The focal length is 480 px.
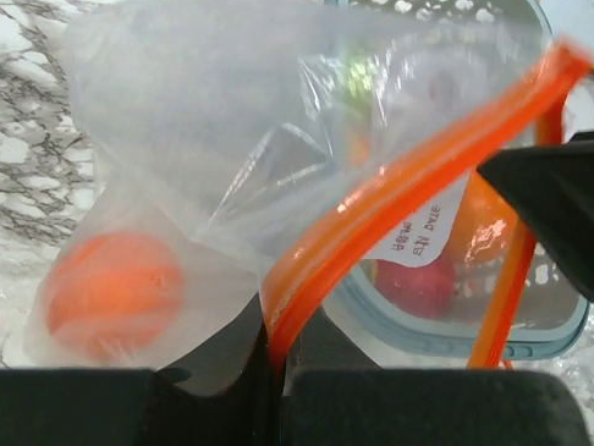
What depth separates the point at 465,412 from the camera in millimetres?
31

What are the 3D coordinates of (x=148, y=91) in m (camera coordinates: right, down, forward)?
(-0.124, -0.110, 0.403)

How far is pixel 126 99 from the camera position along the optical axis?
1.309 ft

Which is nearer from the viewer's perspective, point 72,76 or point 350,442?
point 350,442

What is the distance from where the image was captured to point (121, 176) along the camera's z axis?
385 millimetres

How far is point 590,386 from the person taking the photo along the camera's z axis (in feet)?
1.713

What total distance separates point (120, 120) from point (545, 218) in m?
0.327

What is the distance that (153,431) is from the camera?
3.3cm

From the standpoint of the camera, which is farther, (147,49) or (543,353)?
(147,49)

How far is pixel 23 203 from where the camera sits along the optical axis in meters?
0.347

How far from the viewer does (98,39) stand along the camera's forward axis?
1.320 feet

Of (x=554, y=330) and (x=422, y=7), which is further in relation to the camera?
(x=422, y=7)

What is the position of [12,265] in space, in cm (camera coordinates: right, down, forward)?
(-19.6, 3.0, 33.4)

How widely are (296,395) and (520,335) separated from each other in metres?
0.278

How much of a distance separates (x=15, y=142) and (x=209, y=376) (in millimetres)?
353

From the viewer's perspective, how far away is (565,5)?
0.606 metres

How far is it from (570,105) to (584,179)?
556mm
